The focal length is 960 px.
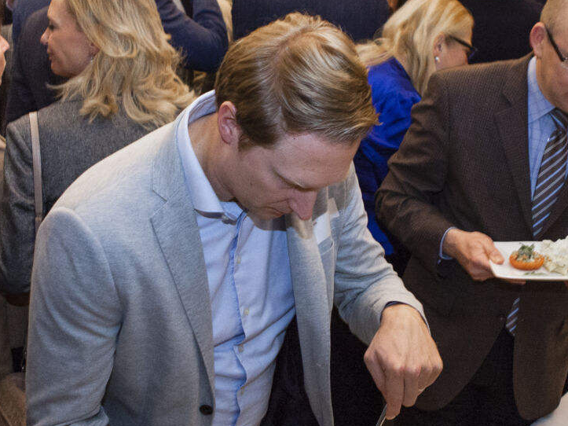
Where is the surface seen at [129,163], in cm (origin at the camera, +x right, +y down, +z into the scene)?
(-23, -7, 144)

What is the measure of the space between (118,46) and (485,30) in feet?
5.19

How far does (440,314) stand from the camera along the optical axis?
2.24 meters

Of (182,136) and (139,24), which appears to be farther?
(139,24)

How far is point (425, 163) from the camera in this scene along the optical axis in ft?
7.36

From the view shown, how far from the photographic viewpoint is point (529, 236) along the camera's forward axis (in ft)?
7.36

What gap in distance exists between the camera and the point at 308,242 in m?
1.56

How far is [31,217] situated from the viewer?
82.2 inches

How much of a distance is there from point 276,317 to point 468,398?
0.85m

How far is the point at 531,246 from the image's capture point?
6.75 feet

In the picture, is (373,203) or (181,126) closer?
(181,126)

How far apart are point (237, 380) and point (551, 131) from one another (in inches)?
41.0

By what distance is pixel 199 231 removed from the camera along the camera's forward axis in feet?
4.72

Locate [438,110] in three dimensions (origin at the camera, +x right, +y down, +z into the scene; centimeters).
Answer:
(37, -24, 224)

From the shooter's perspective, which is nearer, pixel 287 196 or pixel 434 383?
pixel 287 196

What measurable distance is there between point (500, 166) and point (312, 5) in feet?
4.78

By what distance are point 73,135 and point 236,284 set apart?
2.52ft

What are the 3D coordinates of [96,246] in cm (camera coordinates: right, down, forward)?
(-26, 5, 136)

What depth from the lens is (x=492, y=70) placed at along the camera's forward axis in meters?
2.23

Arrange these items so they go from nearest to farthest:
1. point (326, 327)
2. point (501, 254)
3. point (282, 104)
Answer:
point (282, 104) → point (326, 327) → point (501, 254)

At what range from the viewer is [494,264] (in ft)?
6.61

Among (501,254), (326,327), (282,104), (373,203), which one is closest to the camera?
(282,104)

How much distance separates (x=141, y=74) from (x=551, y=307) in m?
1.10
